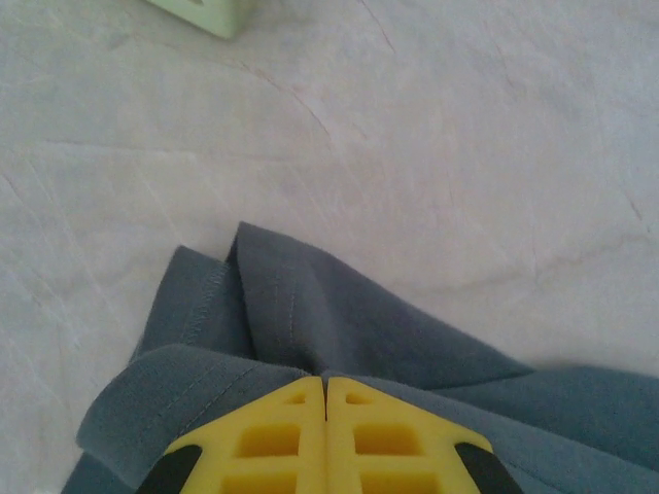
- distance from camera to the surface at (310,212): 17.8 centimetres
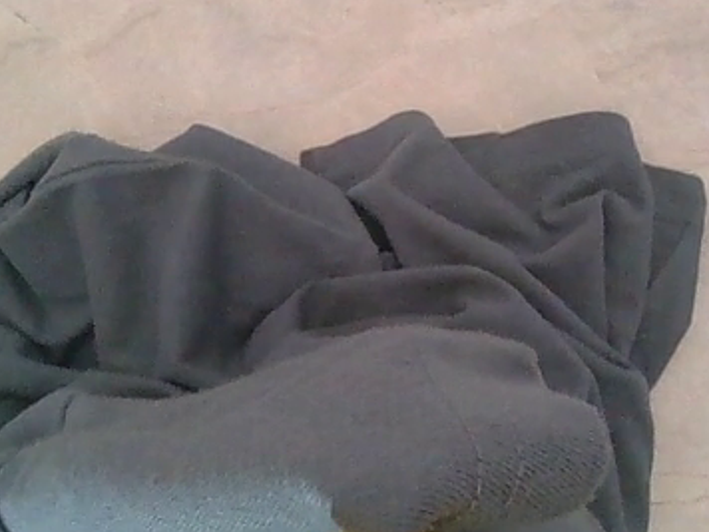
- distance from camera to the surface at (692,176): 29.8 centimetres
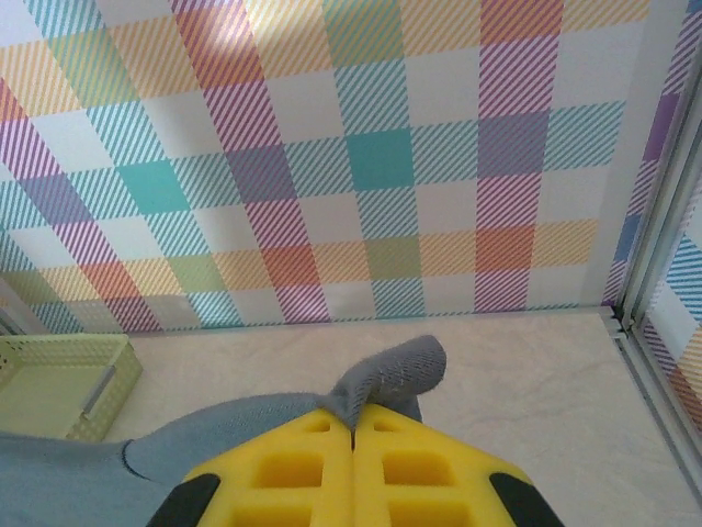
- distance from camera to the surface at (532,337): 69.2 centimetres
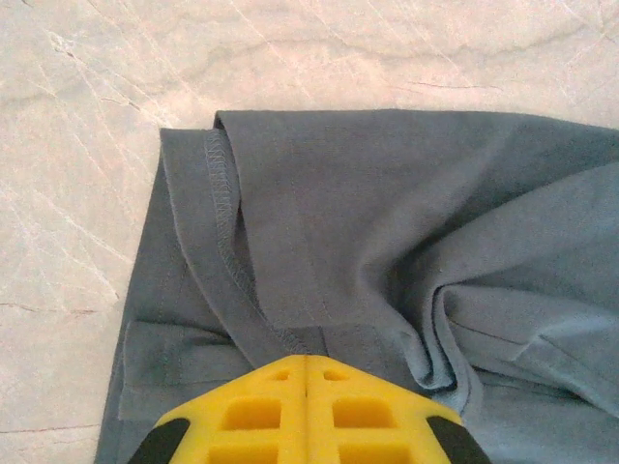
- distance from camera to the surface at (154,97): 15.8 centimetres
